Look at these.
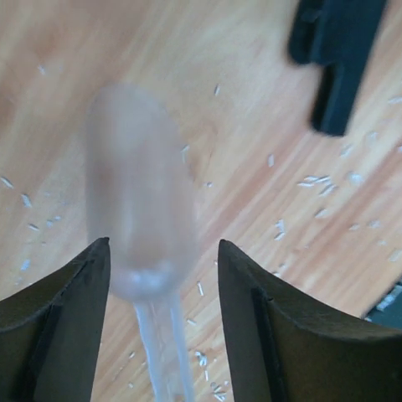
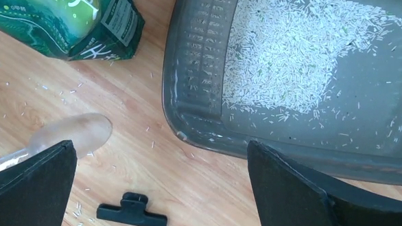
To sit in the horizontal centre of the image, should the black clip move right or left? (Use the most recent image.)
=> Right.
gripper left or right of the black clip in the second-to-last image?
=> Left.
